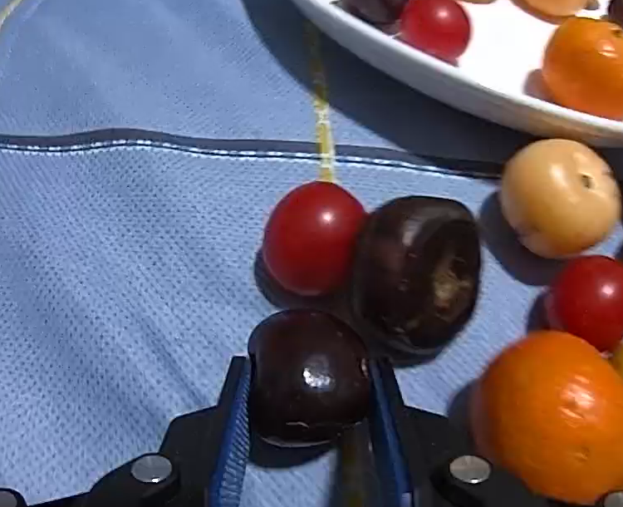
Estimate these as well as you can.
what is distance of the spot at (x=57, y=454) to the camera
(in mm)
117 mm.
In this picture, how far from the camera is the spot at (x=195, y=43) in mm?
204 mm.
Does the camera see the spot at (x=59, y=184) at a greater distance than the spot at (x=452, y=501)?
Yes.
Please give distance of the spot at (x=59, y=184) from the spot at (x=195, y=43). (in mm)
87 mm.
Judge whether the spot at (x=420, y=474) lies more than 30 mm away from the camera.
Yes.
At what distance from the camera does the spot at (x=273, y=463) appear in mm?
124 mm.
